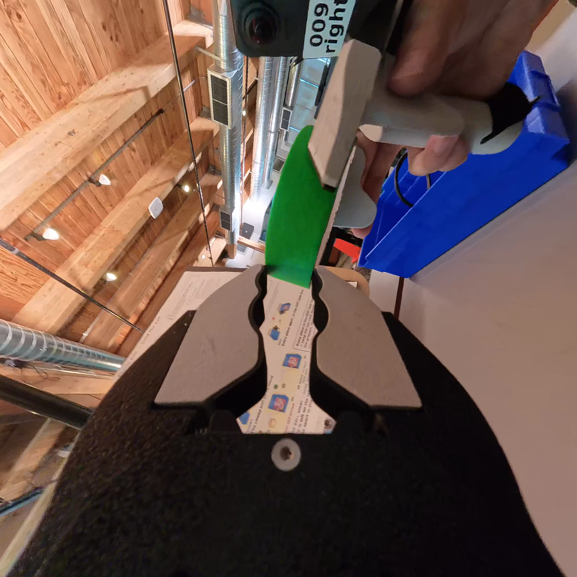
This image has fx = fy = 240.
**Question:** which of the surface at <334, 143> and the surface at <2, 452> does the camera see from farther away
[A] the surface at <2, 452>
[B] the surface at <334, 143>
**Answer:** [A]

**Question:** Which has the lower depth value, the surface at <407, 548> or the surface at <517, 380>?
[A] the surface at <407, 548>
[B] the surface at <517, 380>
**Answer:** [A]

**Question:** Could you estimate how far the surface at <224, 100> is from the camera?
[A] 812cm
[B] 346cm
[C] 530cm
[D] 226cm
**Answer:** [B]

